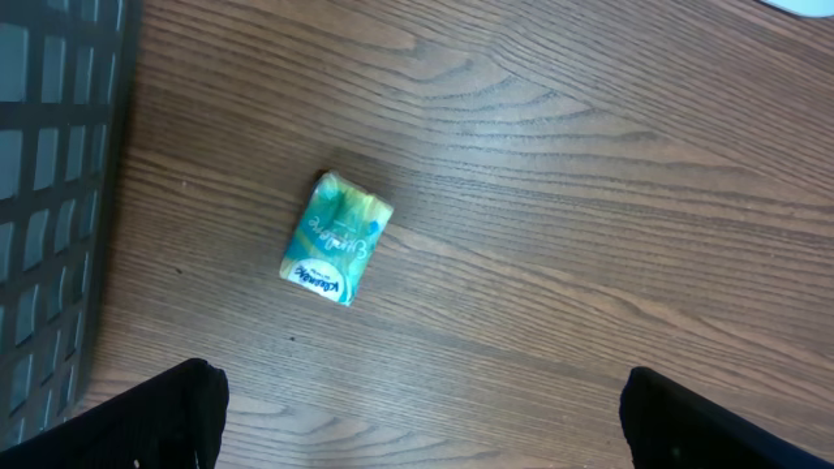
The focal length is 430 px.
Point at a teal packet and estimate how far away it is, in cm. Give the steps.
Position in the image: (345, 216)
Edge pixels: (313, 290), (359, 188)
Size in the image = sqrt((359 - 313)^2 + (290 - 188)^2) = 112 px
Physical size ≈ 7.3 cm
Distance from the camera = focal length * physical size / size in the image = 430 * 7.3 / 112 = 28.0 cm
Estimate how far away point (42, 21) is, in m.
0.16
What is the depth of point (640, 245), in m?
0.33
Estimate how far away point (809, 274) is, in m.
0.35
